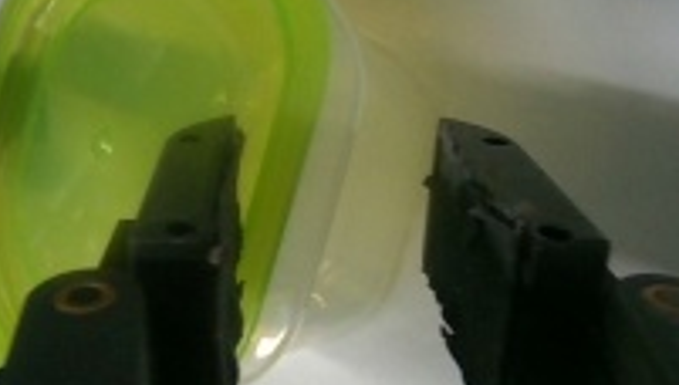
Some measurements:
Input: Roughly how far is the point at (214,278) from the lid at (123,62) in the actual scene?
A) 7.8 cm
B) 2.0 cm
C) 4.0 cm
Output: A)
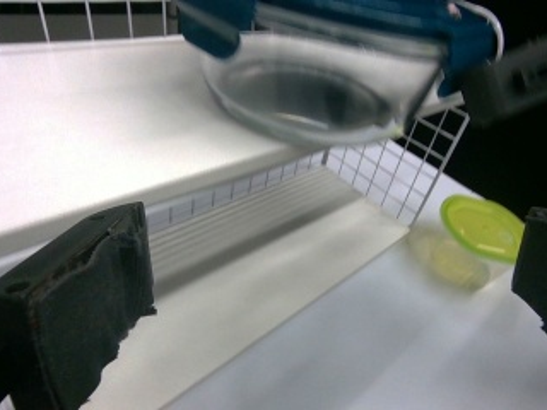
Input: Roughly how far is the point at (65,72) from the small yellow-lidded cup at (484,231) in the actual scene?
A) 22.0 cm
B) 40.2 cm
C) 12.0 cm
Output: B)
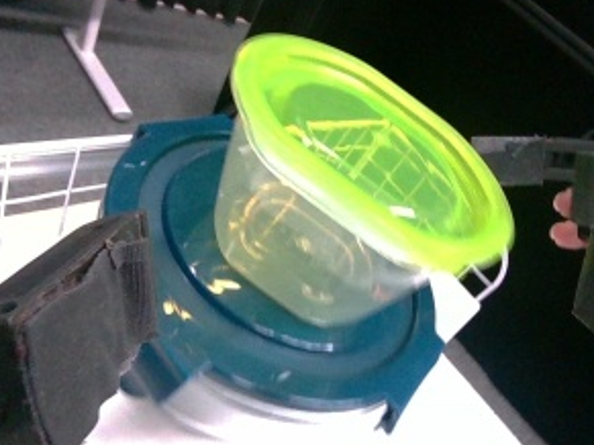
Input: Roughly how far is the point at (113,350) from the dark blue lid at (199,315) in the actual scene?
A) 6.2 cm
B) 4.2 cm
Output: A)
